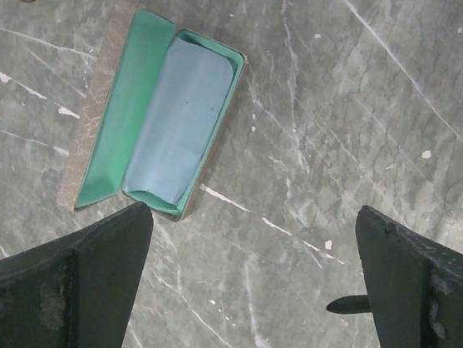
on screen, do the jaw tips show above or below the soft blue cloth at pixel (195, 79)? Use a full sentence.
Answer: In the frame, the jaw tips are below the soft blue cloth at pixel (195, 79).
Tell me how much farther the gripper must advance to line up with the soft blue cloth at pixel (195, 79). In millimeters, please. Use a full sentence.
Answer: The approach-axis offset between the TCP and the soft blue cloth at pixel (195, 79) is 174 millimeters.
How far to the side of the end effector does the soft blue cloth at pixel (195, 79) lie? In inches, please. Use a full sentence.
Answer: In the left-right direction, the soft blue cloth at pixel (195, 79) is displaced from the claw by 2.3 inches to the left.
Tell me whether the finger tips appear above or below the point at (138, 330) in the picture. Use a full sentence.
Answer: In the picture, the finger tips are above the point at (138, 330).
